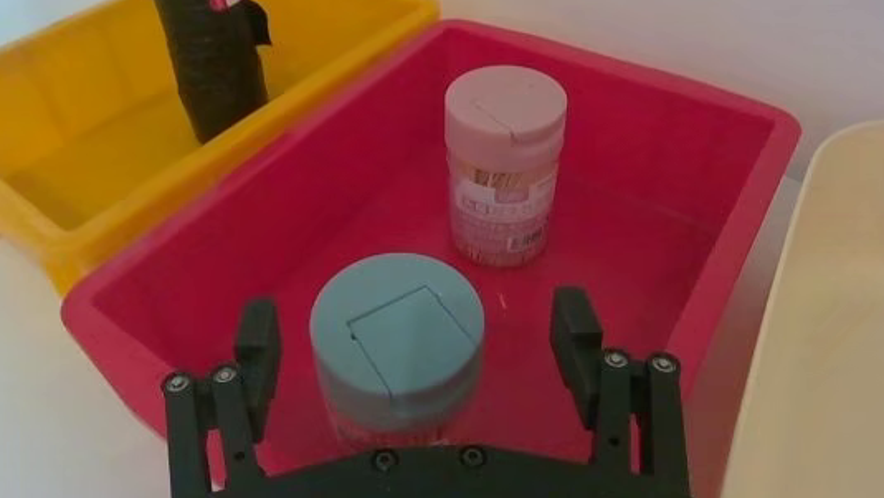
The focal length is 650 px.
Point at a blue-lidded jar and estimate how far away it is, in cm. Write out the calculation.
Pixel: (399, 348)
Opposite edges: (397, 253), (397, 432)
Size in the image = 432 - 253 = 179 px
Physical size: about 5.0 cm
Distance = focal length * physical size / size in the image = 650 * 5.0 / 179 = 18.2 cm
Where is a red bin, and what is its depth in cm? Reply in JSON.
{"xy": [721, 257], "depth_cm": 21.0}
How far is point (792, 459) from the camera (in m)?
0.226
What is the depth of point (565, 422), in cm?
24.6
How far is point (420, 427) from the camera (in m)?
0.174
